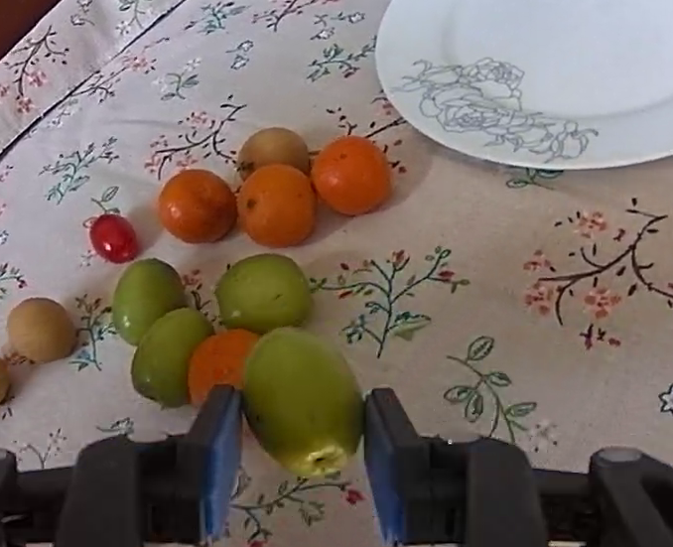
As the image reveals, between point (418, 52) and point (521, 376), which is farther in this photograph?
point (418, 52)

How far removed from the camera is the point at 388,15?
1.158 ft

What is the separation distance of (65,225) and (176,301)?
111 mm

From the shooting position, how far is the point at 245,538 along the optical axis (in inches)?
8.98

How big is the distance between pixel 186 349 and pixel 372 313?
0.220 feet

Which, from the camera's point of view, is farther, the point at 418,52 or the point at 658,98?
the point at 418,52

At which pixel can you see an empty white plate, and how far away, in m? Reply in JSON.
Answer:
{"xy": [598, 26], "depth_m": 0.307}

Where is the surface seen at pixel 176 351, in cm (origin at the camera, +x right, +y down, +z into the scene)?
(-5.6, 2.8, 25.6)

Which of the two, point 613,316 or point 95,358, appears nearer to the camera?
point 613,316

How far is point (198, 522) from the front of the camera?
0.095 m

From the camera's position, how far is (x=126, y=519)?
7.4 cm

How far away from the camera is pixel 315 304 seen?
0.898 ft

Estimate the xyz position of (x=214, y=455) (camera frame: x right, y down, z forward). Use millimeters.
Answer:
(-17, 26, 103)

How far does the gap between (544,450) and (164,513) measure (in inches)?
5.83

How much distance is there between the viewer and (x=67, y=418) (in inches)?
11.17

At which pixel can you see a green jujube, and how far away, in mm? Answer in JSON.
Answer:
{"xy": [305, 403], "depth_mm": 140}

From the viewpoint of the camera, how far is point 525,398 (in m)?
0.225

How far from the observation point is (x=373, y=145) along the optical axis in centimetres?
28.4

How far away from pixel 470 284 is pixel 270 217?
80 millimetres
